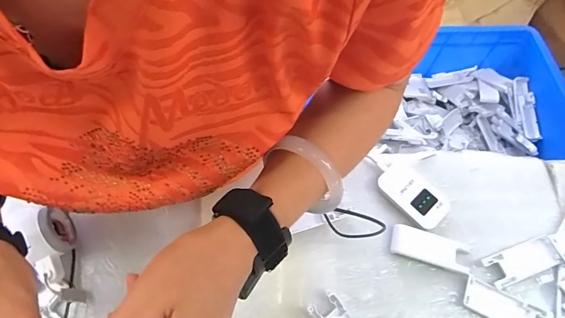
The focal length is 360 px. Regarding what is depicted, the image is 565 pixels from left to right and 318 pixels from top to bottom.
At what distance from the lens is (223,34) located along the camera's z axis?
0.613 feet

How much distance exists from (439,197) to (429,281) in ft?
0.373

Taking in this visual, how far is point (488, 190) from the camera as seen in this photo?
0.527 metres

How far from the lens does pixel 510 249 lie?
0.481 m

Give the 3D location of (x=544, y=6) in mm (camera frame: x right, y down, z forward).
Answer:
(1197, -696, 1624)

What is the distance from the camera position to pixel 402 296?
1.476ft

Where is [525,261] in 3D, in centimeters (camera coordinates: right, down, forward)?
(32.3, 13.6, 47.3)

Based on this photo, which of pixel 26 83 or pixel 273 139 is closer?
pixel 26 83

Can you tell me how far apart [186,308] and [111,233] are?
12.74 inches

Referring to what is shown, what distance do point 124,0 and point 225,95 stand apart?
0.255ft

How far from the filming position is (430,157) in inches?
21.39

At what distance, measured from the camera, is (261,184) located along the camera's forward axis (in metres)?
0.265

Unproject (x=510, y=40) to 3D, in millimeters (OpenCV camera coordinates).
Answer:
(528, -273, 823)

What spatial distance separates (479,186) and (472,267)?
127 millimetres

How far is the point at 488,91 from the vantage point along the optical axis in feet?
2.672

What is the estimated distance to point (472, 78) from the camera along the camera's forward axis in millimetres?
830

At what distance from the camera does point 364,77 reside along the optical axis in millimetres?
236

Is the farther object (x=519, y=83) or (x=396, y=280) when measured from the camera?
(x=519, y=83)

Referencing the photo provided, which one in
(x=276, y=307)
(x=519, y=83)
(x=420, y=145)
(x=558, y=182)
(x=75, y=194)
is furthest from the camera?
(x=519, y=83)

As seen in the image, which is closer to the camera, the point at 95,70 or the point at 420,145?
the point at 95,70

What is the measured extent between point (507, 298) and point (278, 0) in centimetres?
47.6

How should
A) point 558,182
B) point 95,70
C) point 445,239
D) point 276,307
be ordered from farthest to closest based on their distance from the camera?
1. point 558,182
2. point 445,239
3. point 276,307
4. point 95,70

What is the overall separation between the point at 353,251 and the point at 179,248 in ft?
1.022
